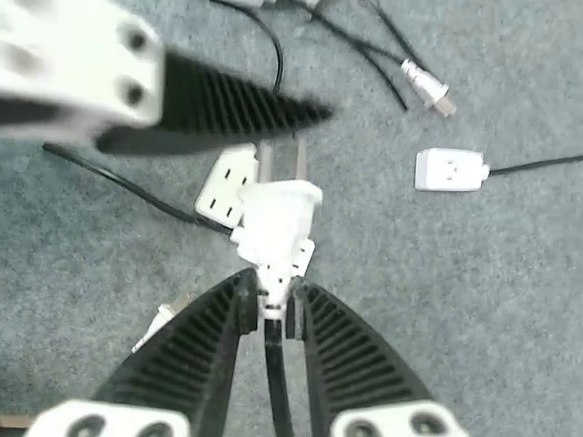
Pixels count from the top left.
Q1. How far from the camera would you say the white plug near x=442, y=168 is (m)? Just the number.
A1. 0.310

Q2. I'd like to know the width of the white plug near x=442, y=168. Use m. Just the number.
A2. 0.031

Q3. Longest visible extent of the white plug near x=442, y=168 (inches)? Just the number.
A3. 2.3

